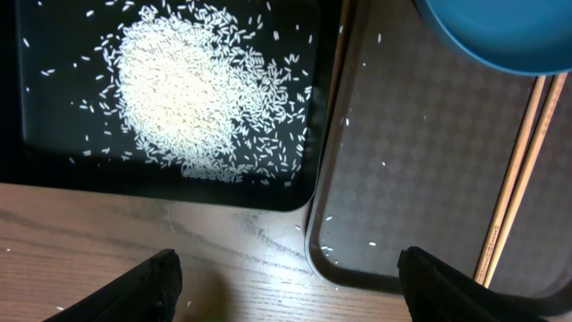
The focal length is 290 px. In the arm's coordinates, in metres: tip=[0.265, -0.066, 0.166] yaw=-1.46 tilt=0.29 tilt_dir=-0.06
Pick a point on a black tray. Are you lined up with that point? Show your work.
Black tray: at (45, 125)
Where the gripper would land: (277, 166)
Offset right in the image ≈ -0.204 m
Offset up in the image ≈ 0.036 m
Image right, in the arm's axes = (cos(yaw), sin(yaw)) = (cos(-1.46), sin(-1.46)) = (0.111, -0.994)
Image up, in the arm's axes = (-sin(yaw), cos(yaw)) = (0.994, 0.111)
Move = offset right · image right + offset up · image up = -0.204 · (0.111, -0.994) + 0.036 · (0.994, 0.111) = (0.013, 0.207) m
New position = tip + move = (0.265, -0.066) + (0.013, 0.207) = (0.278, 0.141) m
Length of the move = √(0.013² + 0.207²) = 0.207 m
Lined up (within 0.02 m)? 0.207 ≥ 0.02, so no
